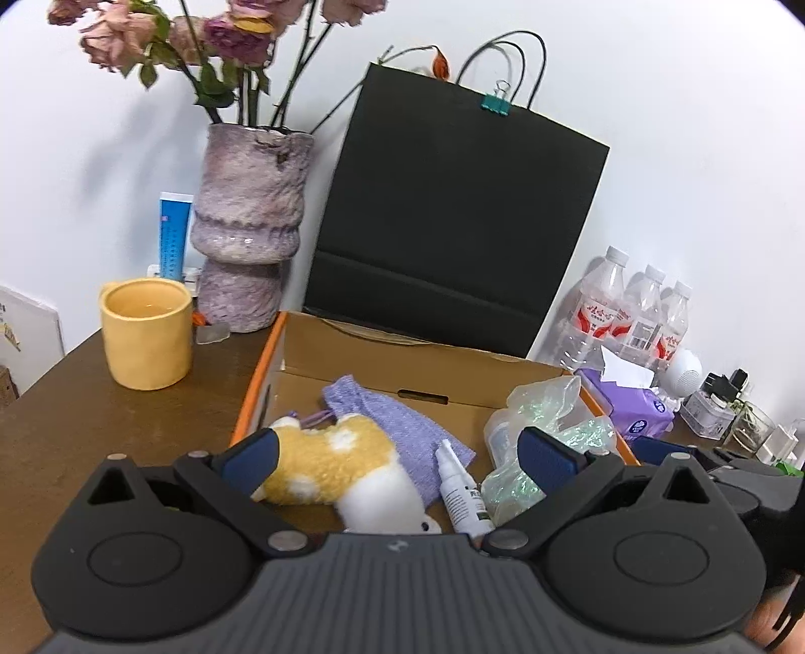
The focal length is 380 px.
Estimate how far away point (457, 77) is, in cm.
37.8
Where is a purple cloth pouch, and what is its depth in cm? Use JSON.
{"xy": [415, 434], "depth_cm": 33.3}
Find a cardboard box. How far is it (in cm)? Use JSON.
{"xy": [451, 385], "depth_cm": 41.2}
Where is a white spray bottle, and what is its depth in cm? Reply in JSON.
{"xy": [465, 505], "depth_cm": 26.1}
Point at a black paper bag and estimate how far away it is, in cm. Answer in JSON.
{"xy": [457, 210], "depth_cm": 34.7}
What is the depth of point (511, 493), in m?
0.243
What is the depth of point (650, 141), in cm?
38.9
